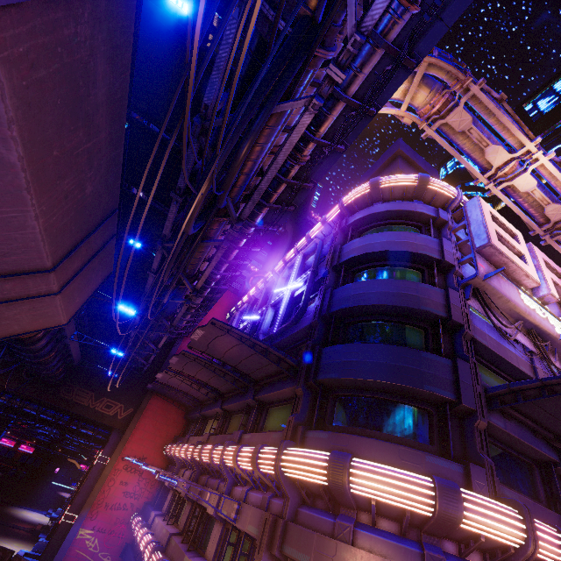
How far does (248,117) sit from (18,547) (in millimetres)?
35842

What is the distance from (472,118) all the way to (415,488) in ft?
51.8

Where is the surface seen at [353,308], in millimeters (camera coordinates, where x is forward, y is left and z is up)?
(11281, -2944, -1110)

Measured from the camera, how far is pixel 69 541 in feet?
62.2

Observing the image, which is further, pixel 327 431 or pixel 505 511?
pixel 327 431

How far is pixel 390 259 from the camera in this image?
1265cm

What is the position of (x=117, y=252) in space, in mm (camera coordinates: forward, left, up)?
(21094, 12294, 2142)

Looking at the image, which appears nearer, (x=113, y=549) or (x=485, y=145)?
(x=485, y=145)

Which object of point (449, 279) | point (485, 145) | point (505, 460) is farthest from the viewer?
point (485, 145)

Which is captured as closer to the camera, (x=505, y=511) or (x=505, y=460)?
(x=505, y=511)

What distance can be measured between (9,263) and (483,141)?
18.6m

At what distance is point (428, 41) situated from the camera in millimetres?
7613

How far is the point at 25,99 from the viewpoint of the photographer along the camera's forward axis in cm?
380

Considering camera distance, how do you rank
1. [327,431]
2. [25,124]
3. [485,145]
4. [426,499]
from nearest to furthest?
[25,124], [426,499], [327,431], [485,145]

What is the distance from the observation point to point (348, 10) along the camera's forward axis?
421cm

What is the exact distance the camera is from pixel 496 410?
9.07 meters

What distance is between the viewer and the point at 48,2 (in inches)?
133

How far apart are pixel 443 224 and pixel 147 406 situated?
86.6 ft

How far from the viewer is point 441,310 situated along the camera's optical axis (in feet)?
34.0

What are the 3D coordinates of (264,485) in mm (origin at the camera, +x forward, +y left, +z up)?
(10242, 592, -7474)

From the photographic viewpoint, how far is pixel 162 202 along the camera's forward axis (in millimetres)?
15820

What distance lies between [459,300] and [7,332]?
1585 cm

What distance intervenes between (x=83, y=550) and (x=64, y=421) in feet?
35.4
